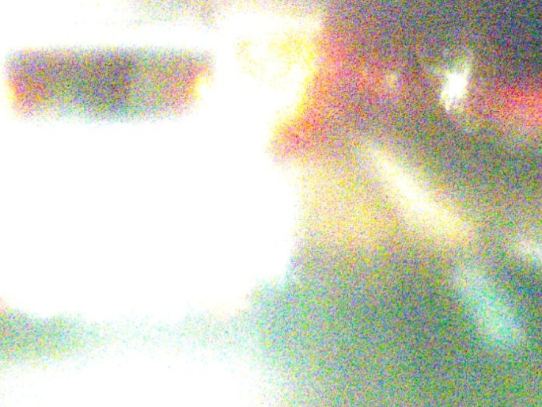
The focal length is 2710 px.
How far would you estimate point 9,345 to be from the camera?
13592 mm

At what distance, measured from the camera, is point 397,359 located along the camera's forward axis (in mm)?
14498

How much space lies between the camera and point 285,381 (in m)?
13.2

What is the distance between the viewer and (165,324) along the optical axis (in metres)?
13.6

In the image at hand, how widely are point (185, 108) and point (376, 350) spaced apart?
199 cm

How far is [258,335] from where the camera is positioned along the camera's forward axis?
13.5 metres

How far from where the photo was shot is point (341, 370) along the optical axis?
1377 centimetres

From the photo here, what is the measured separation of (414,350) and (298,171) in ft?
5.42

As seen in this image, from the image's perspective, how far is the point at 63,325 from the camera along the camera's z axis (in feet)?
44.9

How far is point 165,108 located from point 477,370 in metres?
2.03

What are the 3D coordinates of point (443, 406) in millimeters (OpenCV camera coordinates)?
(795, 926, 12492)

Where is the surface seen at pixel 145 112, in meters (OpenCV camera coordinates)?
(-0.63, -0.45, 13.58)

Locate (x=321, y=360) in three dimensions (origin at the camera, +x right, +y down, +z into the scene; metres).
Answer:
(0.26, 0.80, 13.90)

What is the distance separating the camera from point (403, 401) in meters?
12.6

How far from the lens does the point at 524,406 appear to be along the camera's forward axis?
1289 cm
